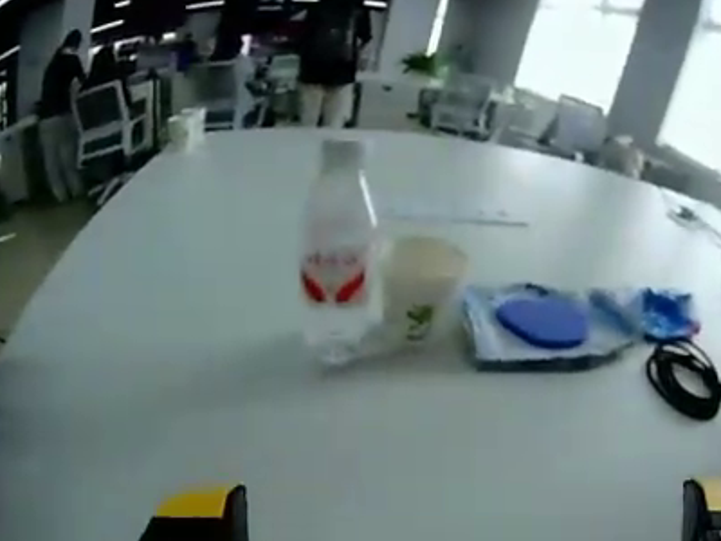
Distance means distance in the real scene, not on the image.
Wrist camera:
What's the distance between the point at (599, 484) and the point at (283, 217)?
49.4 cm
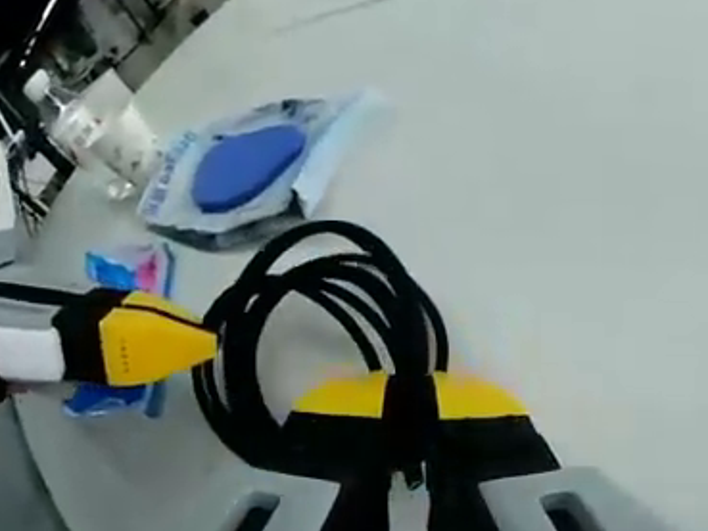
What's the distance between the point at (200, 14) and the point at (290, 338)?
514.0 cm
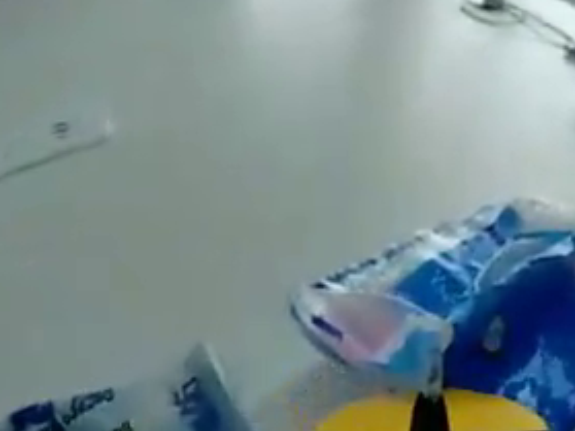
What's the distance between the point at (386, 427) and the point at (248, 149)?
24.7 cm
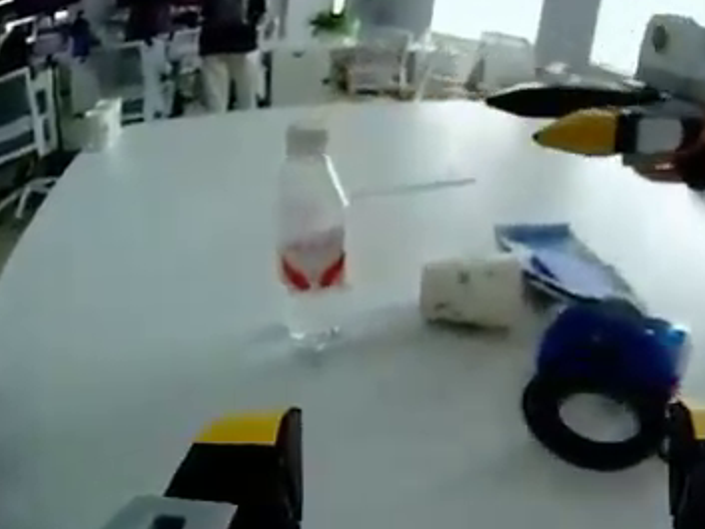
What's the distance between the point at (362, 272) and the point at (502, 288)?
15.9 cm
